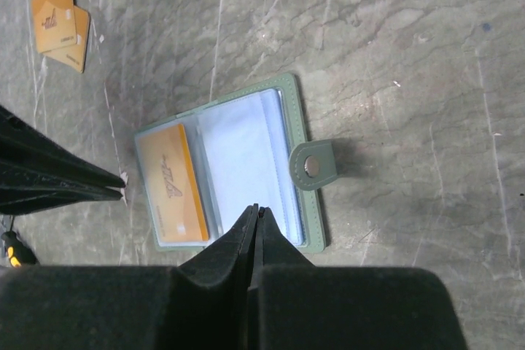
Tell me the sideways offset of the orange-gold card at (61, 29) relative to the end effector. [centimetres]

20.2 centimetres left, approximately.

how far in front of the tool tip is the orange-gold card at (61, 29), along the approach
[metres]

The orange-gold card at (61, 29): 0.226 metres.

